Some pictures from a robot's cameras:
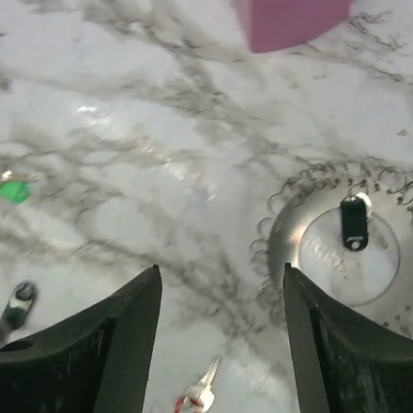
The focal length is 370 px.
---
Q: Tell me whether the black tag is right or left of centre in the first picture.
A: Right
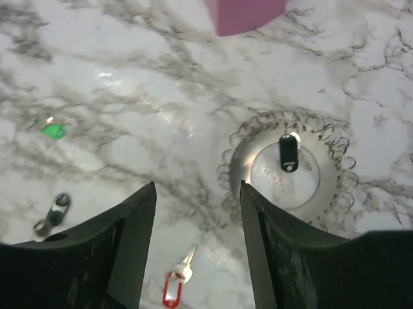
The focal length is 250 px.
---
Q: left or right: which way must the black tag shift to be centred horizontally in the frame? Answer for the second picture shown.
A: Left
